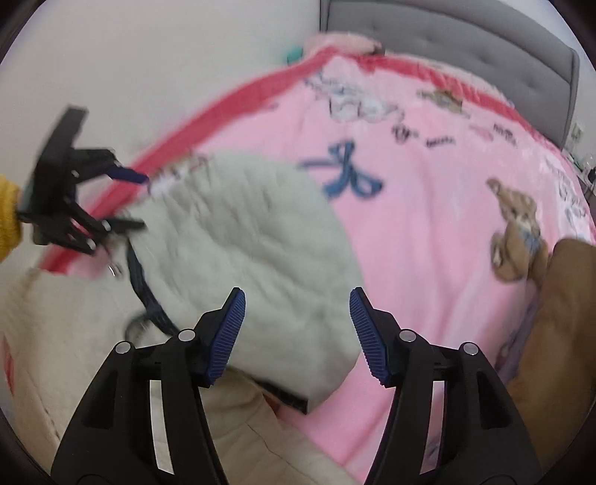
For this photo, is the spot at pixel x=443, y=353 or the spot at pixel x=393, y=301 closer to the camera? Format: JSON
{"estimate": "spot at pixel x=443, y=353"}

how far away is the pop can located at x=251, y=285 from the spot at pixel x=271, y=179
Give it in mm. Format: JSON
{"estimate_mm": null}

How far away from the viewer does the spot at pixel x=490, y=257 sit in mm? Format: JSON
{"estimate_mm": 216}

